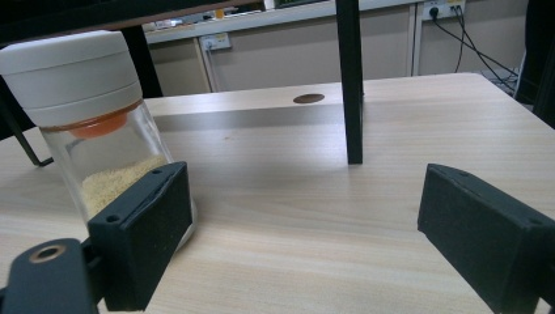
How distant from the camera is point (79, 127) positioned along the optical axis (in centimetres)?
12.9

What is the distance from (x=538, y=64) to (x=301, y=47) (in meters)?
0.934

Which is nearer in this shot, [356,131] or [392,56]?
[356,131]

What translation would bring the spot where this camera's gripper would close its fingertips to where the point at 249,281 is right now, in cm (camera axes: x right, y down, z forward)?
(-2.3, 5.8, 3.3)

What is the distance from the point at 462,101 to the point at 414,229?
0.238m

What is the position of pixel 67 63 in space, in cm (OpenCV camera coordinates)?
(-8.8, -3.9, 11.8)

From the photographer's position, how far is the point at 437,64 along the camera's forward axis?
1.261m

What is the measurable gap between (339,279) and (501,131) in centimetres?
22.0

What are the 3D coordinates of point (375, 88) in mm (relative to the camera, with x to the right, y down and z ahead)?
(143, -101, 416)

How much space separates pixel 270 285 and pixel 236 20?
1.401 metres

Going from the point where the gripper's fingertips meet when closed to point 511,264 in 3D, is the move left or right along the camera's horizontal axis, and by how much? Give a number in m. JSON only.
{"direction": "right", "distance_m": 0.045}

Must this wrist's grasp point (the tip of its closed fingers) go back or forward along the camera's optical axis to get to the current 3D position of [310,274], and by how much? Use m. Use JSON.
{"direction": "forward", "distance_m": 0.032}

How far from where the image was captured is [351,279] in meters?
0.138

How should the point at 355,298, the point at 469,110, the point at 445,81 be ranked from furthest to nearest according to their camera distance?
the point at 445,81 → the point at 469,110 → the point at 355,298

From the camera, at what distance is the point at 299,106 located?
38.0 cm

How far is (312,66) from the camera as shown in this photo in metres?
1.384

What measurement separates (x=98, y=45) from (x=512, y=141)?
0.298m

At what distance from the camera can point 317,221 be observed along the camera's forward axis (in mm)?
178

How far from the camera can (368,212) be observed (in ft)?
0.590

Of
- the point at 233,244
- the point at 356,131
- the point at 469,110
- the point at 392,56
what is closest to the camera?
the point at 233,244

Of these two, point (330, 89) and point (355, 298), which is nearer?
point (355, 298)

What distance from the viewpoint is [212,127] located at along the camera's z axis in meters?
0.357

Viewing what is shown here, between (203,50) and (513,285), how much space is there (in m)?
1.545

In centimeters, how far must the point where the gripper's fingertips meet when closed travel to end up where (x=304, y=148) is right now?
15.9

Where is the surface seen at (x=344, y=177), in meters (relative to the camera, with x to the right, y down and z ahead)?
(0.052, 0.016, 0.218)

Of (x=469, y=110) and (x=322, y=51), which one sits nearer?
(x=469, y=110)

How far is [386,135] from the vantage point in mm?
273
